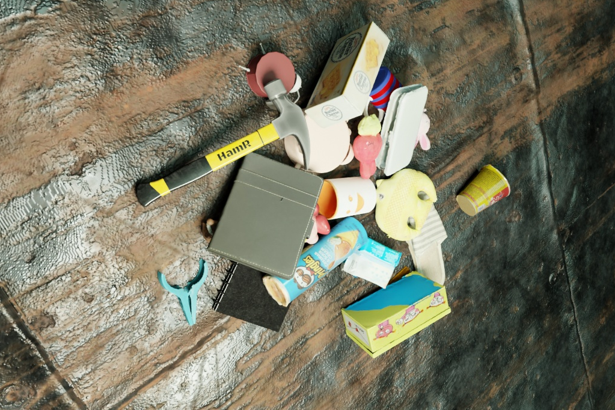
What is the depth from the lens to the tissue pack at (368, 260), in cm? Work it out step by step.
Edge pixels: (347, 257), (391, 278)
Real size across the view ≈ 10.8 cm
Apparent size = √((391 − 347)² + (278 − 257)²) = 49 px
Focal length ≈ 550 px
Depth = focal length × real size / apparent size = 550 × 10.8 / 49 = 121.2 cm
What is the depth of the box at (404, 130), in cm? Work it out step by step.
Edge pixels: (410, 85), (389, 176)
Real size across the view ≈ 20.2 cm
Apparent size = √((410 − 389)² + (176 − 85)²) = 93 px
Depth = focal length × real size / apparent size = 550 × 20.2 / 93 = 119.5 cm
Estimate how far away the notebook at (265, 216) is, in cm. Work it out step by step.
Edge pixels: (286, 165), (248, 266)
Real size across the view ≈ 19.9 cm
Apparent size = √((286 − 248)² + (266 − 165)²) = 108 px
Depth = focal length × real size / apparent size = 550 × 19.9 / 108 = 101.3 cm
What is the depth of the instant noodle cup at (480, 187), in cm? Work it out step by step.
Edge pixels: (502, 173), (465, 213)
Real size across the view ≈ 13.9 cm
Apparent size = √((502 − 465)² + (213 − 173)²) = 54 px
Depth = focal length × real size / apparent size = 550 × 13.9 / 54 = 141.6 cm
